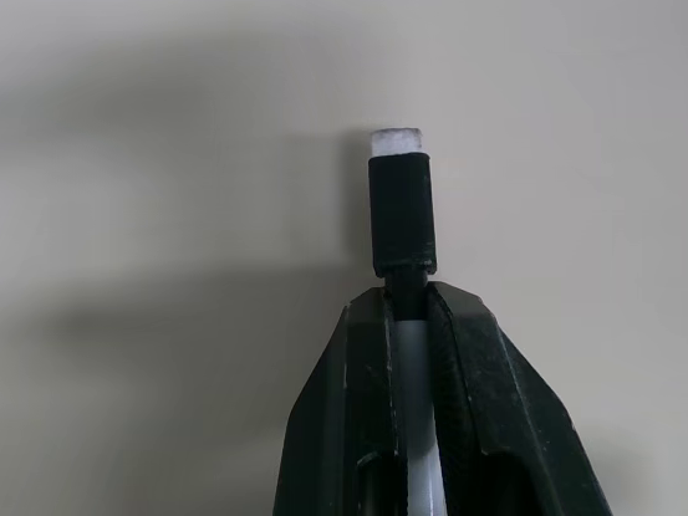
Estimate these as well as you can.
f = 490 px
**Identify the one closer to the camera: the white-bodied marker at pixel [402, 214] or the point at [288, 458]. Return JSON.**
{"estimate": "point at [288, 458]"}

**Is the point at [274, 107] at a shallower depth than the point at [361, 383]? Return JSON.**
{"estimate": false}

**Could you estimate how far the point at [327, 165] is from the camera in mm? Roughly is fine. Return JSON.**
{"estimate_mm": 112}

**depth of the point at [289, 82]
(Unit: mm) Roughly is fine. Return JSON.**
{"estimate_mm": 119}

